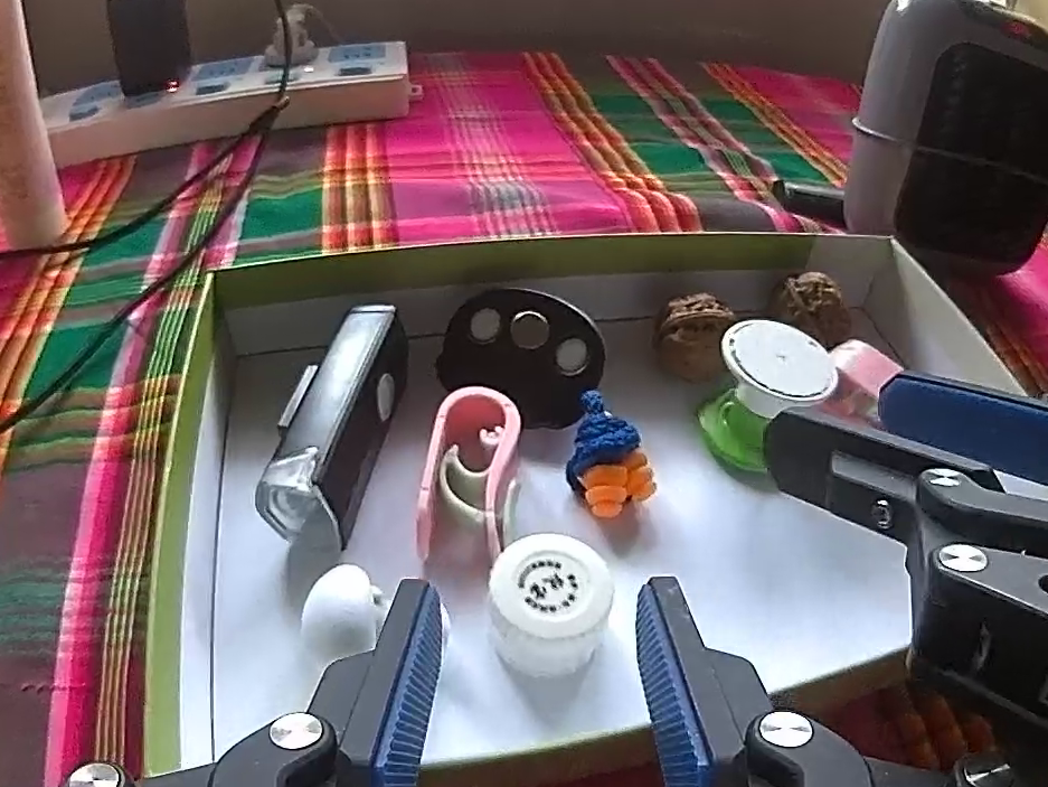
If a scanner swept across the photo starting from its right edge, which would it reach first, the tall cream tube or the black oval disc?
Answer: the black oval disc
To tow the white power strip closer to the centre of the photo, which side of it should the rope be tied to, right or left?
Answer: right
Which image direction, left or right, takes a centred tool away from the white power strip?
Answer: right
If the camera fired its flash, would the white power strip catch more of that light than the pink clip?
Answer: no
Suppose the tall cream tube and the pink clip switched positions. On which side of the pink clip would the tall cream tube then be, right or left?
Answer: right
